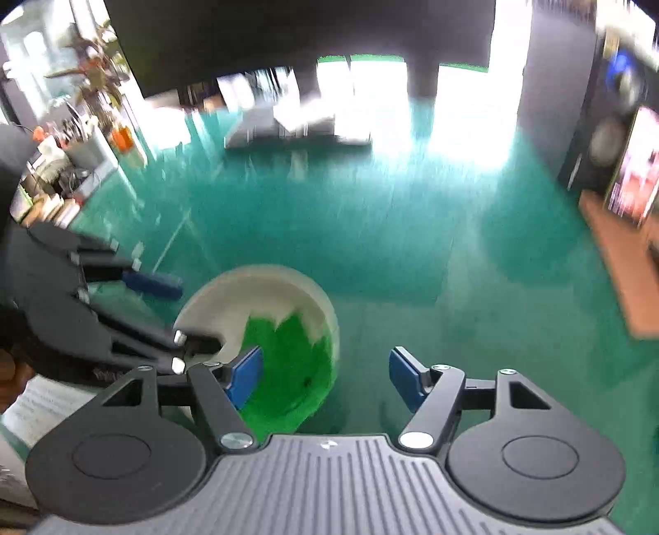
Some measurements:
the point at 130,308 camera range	272 mm
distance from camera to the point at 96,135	409 mm
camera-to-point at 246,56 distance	333 mm
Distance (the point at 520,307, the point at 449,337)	76 mm
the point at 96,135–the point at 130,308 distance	403 mm
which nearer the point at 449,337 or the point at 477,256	the point at 449,337
